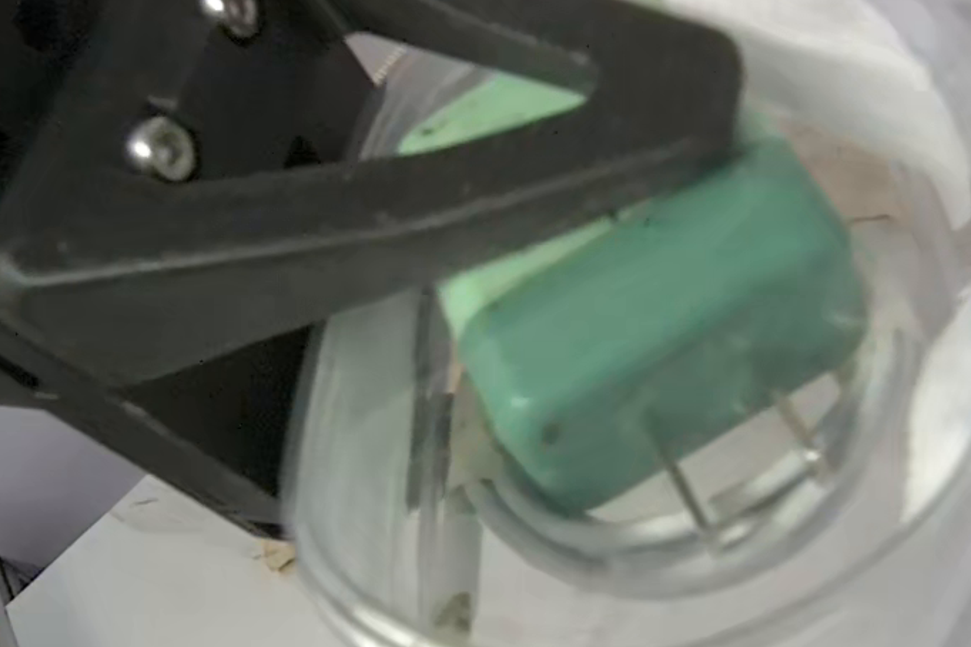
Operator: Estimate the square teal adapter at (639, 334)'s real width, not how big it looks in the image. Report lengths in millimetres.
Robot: ~25 millimetres
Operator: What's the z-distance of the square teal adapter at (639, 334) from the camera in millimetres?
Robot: ~97 millimetres
